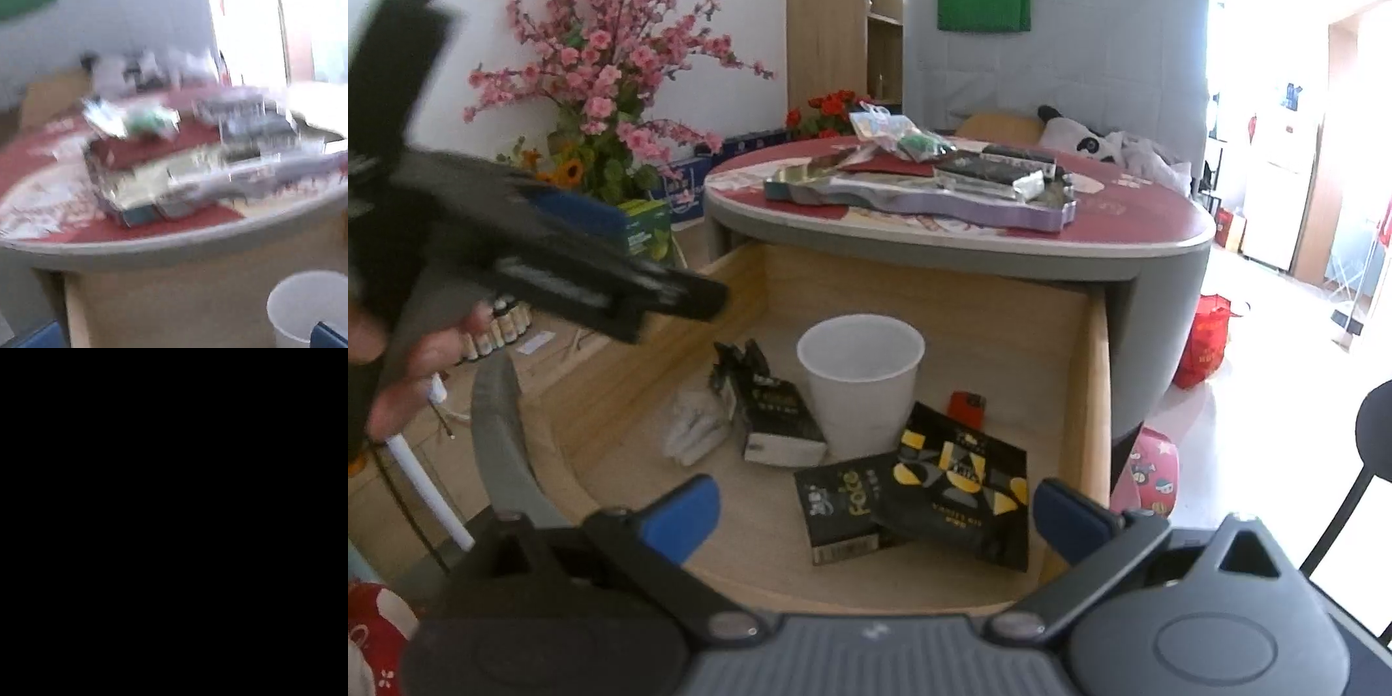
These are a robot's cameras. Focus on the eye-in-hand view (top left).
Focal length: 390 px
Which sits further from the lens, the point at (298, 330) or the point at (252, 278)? The point at (252, 278) is the more distant one.
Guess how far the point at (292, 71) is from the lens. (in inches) The depth is 162.7 in.
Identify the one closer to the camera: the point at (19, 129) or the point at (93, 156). The point at (93, 156), I think.
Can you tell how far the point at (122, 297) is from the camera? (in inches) Approximately 13.0 in.
